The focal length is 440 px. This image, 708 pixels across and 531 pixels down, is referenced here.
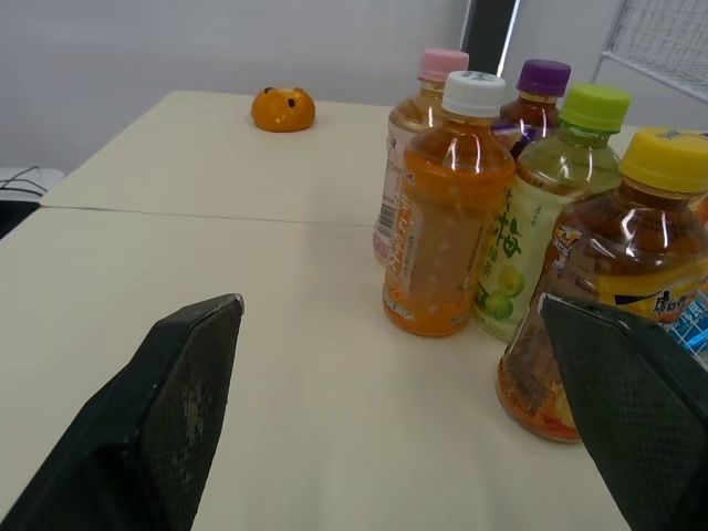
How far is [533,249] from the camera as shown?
0.242m

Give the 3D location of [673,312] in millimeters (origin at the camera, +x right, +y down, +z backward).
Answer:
(129, 19, -174)

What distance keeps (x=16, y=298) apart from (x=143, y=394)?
0.285m

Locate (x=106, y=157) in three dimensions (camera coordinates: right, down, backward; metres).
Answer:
(-0.264, -0.115, -0.462)

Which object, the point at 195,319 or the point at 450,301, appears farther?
the point at 450,301

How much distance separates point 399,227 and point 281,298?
0.324ft

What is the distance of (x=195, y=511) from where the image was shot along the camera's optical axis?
7.3 centimetres

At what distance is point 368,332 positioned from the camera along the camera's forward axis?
281mm

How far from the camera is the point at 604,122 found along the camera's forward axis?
21.1cm

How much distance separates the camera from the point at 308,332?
0.276m

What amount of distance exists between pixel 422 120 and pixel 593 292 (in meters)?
0.154

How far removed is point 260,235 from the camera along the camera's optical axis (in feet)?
1.196

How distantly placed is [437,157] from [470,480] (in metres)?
0.158

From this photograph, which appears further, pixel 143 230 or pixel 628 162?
pixel 143 230

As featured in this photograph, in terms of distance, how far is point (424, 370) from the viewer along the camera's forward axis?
0.259 m

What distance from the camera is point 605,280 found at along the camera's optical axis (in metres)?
0.171

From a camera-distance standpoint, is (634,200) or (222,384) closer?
(222,384)

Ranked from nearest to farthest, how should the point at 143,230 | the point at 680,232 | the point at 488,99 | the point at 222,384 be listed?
the point at 222,384
the point at 680,232
the point at 488,99
the point at 143,230

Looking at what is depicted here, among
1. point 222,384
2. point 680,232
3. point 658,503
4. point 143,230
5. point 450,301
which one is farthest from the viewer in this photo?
point 143,230

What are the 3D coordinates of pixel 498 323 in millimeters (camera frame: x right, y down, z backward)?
(91, 37, -276)

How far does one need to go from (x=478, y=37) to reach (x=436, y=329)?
710 mm

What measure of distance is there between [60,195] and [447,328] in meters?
0.356

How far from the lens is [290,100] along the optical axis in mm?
563
